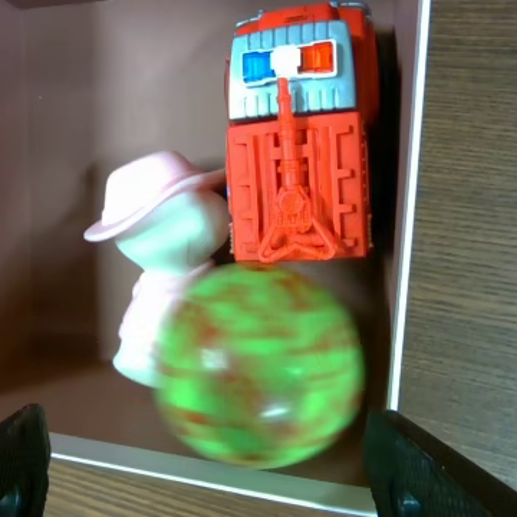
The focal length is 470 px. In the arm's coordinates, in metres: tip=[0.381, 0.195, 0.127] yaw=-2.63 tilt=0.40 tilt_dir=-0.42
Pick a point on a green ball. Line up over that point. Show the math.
Green ball: at (259, 388)
Where the gripper would land: (258, 352)
Offset right in the picture ≈ 0.001 m
Offset up in the picture ≈ -0.011 m
Picture right, in the arm's axes = (cos(yaw), sin(yaw)) = (cos(-2.63), sin(-2.63)) = (-0.872, -0.490)
Picture up, in the arm's axes = (-sin(yaw), cos(yaw)) = (0.490, -0.872)
Move = offset right × picture right + offset up × picture up = 0.001 × (-0.872, -0.490) + (-0.011) × (0.490, -0.872) = (-0.006, 0.009) m
Goal = tip + move = (0.381, 0.195) + (-0.006, 0.009) = (0.375, 0.204) m
Length of the move = √((-0.006)² + 0.009²) = 0.011 m
Already lined up (within 0.02 m)? 0.011 < 0.02, so yes
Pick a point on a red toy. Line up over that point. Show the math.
Red toy: at (303, 66)
Where the gripper would land: (258, 352)
Offset right in the picture ≈ 0.010 m
Offset up in the picture ≈ 0.089 m
Picture right, in the arm's axes = (cos(yaw), sin(yaw)) = (cos(-2.63), sin(-2.63)) = (-0.872, -0.490)
Picture up, in the arm's axes = (-sin(yaw), cos(yaw)) = (0.490, -0.872)
Move = offset right × picture right + offset up × picture up = 0.010 × (-0.872, -0.490) + 0.089 × (0.490, -0.872) = (0.035, -0.083) m
Goal = tip + move = (0.381, 0.195) + (0.035, -0.083) = (0.416, 0.112) m
Length of the move = √(0.035² + (-0.083)²) = 0.090 m
Already lined up (within 0.02 m)? 0.090 ≥ 0.02, so no
